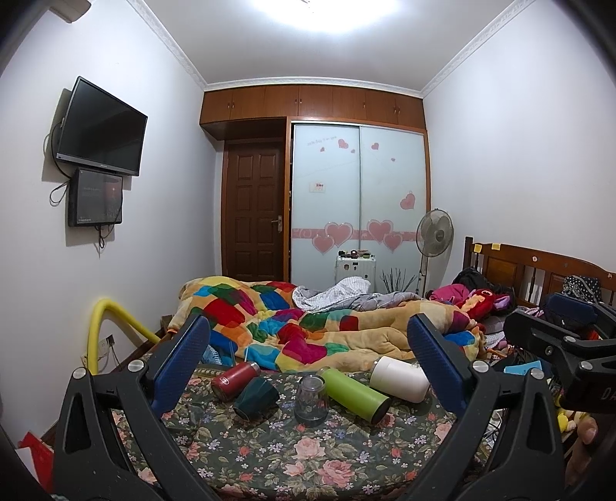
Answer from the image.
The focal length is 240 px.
* **depth order the point at (x=274, y=113) vs the point at (x=290, y=432) - farther:** The point at (x=274, y=113).
* **the point at (x=408, y=158) distance from viewpoint:** 2.26 meters.
* **depth to the point at (x=173, y=199):** 1.86 meters.
* **the point at (x=504, y=208) z-depth:** 1.17 meters.
* **range to the point at (x=392, y=180):** 2.29 meters.
* **the point at (x=275, y=306) z-depth:** 1.19 meters.
* **the point at (x=274, y=113) / the point at (x=392, y=180) distance:** 1.43 meters.
